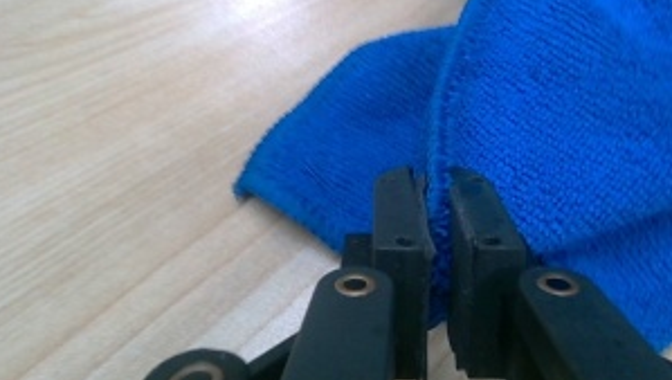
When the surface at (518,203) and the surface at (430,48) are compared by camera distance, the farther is the surface at (430,48).
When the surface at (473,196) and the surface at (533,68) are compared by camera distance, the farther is the surface at (533,68).
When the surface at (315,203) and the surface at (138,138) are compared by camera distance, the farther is the surface at (138,138).
